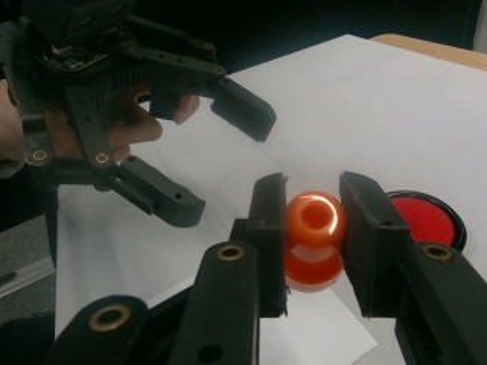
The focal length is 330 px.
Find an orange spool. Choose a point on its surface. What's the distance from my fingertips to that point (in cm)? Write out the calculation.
Where the fingertips would meet: pixel (309, 207), depth ≈ 11.2 cm
Orange spool: pixel (317, 218), depth ≈ 9.4 cm
Ahead = object depth - fingertip depth = 9.4 - 11.2 = -1.8 cm
Right of the fingertips ≈ 0.1 cm
Down from the fingertips ≈ 0.2 cm
Straight-line distance = √(ahead² + right² + down²) = √((-1.8)² + 0.1² + 0.2²) = 1.8 cm
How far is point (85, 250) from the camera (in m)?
0.27
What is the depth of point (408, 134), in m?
0.32
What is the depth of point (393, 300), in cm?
7.8
